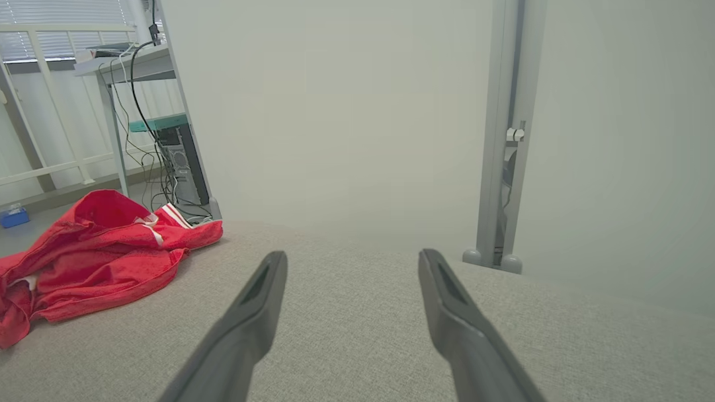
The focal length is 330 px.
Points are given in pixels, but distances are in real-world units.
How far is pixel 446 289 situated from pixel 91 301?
1.400ft

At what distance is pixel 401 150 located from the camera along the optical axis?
713 mm

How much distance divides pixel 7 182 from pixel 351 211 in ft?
7.59

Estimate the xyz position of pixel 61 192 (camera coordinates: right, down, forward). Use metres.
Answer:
(-1.850, -0.056, 1.951)

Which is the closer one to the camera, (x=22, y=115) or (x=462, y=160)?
(x=462, y=160)

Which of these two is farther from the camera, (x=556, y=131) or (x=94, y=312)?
(x=556, y=131)

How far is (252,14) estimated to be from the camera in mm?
828

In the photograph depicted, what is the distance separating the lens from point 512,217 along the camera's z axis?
0.64 meters

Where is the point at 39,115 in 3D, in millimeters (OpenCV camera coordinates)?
(-1911, -520, 1887)

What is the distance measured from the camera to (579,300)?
0.32m

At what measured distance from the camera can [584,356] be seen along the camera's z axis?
0.813 ft

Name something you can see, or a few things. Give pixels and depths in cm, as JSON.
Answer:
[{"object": "garment", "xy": [84, 258], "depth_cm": 36.7}]

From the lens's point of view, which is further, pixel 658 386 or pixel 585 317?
pixel 585 317

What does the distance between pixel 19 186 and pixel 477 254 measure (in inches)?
104.73

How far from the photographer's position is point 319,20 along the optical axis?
729 millimetres

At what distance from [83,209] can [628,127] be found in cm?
74.9

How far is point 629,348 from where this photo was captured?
0.26 meters

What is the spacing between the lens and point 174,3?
0.97 metres
